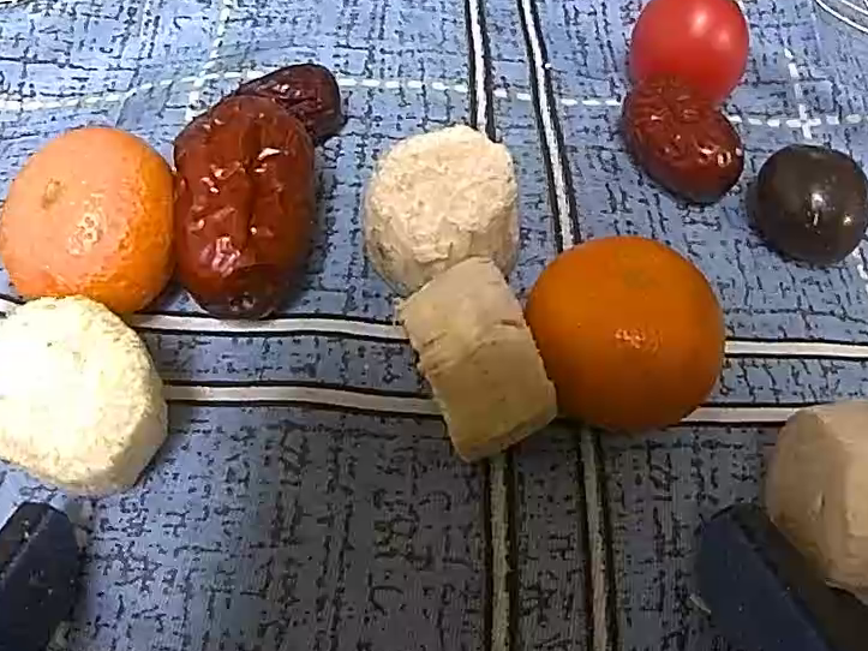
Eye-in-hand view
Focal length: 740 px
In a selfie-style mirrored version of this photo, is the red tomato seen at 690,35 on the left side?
yes

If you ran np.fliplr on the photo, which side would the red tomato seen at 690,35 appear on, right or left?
left

